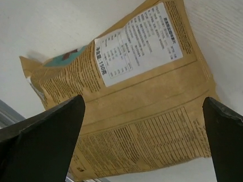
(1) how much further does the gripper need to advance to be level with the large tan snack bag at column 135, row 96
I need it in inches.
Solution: about 2.0 inches
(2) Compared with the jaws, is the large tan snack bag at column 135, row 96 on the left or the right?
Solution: left
